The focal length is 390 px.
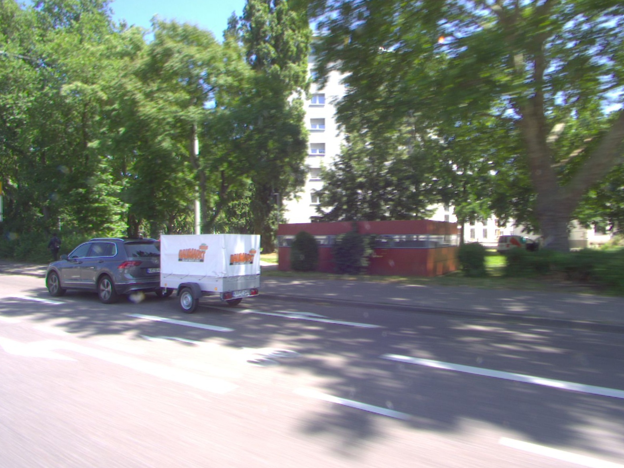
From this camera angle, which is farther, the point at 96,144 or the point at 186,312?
the point at 96,144

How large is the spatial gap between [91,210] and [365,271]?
1869cm

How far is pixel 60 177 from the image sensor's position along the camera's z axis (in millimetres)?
25889

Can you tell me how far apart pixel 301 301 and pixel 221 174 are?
11939 mm

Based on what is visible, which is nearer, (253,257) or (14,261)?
(253,257)

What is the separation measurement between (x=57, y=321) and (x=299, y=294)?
17.7 ft

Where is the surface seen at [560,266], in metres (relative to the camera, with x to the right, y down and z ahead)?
(7.16, 0.91, 10.90)

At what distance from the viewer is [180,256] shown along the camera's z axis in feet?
29.9

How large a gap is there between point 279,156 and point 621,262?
15.0 meters

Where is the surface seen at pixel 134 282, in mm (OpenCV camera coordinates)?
(-4270, 1122, 9706)

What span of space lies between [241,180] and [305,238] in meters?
6.66

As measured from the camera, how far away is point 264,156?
19526 mm

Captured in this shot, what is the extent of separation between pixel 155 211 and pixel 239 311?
14.1 meters

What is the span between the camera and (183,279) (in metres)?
9.00

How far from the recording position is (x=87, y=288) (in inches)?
419

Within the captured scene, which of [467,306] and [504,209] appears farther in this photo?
[504,209]

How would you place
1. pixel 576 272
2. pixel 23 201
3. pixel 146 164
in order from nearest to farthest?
1. pixel 576 272
2. pixel 146 164
3. pixel 23 201

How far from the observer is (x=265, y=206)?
1418 inches

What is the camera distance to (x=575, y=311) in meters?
7.61

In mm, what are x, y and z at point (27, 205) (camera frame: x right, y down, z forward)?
(-21940, -2068, 31597)

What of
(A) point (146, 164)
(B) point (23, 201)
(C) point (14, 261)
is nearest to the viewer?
(A) point (146, 164)

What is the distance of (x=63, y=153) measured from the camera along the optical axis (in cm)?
2401

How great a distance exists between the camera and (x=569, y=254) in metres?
11.2
